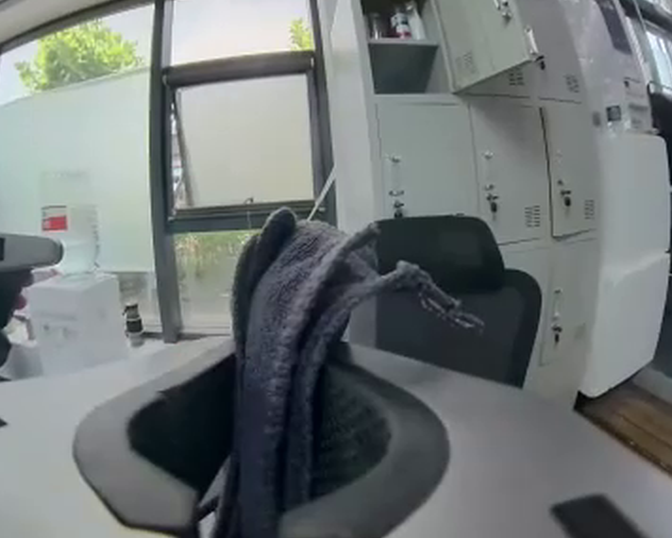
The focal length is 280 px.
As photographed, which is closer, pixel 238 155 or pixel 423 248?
pixel 423 248

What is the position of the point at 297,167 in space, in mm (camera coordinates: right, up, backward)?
(-206, 569, -1533)

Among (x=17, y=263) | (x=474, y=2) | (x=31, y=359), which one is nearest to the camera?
(x=17, y=263)

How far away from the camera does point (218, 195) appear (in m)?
1.507

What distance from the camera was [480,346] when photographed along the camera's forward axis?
671 millimetres

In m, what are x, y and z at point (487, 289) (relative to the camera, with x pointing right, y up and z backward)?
(0.352, -0.058, -0.672)

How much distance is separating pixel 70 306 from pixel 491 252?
138.2 centimetres

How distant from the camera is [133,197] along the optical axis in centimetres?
134.1

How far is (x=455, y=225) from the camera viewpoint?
0.691m

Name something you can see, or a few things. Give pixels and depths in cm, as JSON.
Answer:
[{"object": "chair", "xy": [469, 293], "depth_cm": 69.0}, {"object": "cloth", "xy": [291, 369], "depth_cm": 9.0}]

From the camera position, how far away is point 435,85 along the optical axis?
85.1 cm

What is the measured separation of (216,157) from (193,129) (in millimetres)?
225

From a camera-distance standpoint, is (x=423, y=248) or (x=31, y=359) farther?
(x=31, y=359)

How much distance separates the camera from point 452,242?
685 mm

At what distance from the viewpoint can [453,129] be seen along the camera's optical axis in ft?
2.542

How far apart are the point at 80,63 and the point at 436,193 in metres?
2.218

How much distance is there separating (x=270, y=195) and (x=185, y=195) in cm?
51.1

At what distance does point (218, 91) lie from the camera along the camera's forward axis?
132.6 centimetres
